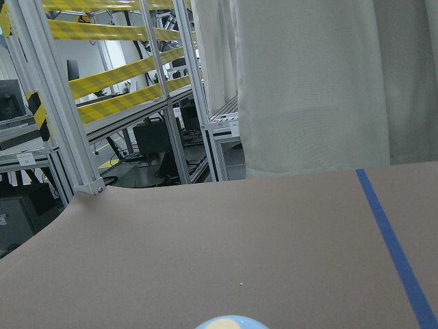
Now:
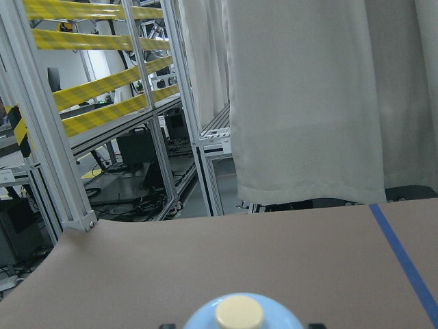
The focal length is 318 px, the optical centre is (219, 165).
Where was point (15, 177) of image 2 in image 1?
[35, 160]
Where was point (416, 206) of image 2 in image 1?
[400, 170]
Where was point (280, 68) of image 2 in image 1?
[287, 51]
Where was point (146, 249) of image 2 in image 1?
[147, 209]
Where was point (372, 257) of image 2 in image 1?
[349, 210]
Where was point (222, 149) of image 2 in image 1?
[230, 133]
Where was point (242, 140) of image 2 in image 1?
[250, 123]
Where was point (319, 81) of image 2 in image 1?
[325, 63]
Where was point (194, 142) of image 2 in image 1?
[204, 125]
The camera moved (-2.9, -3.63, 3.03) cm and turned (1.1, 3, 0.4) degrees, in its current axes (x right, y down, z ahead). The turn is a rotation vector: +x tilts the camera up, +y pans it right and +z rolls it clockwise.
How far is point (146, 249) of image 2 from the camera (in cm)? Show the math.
Match in image 1: (147, 209)
Lens distortion: small
Without the rotation = (147, 209) rotated by (-1.1, -3, -0.4) degrees = (129, 216)
Shift in y = 216 − 249 = -33 px
Pixels from centre = 216 − 165 = 51 px
Depth = (focal length × move down − pixels from centre × move ahead) ÷ shift = (318 × (-3.63) − 51 × 3.03) ÷ (-33) = (-1154.34 − 154.53) ÷ (-33) = -1308.87 ÷ (-33) = 39.7 cm
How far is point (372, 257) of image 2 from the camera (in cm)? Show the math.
Match in image 1: (349, 210)
Lens distortion: small
Without the rotation = (349, 210) rotated by (-1.1, -3, -0.4) degrees = (331, 214)
Shift in y = 214 − 257 = -43 px
Pixels from centre = 214 − 165 = 49 px
Depth = (focal length × move down − pixels from centre × move ahead) ÷ shift = (318 × (-3.63) − 49 × 3.03) ÷ (-43) = (-1154.34 − 148.47) ÷ (-43) = -1302.81 ÷ (-43) = 30.3 cm
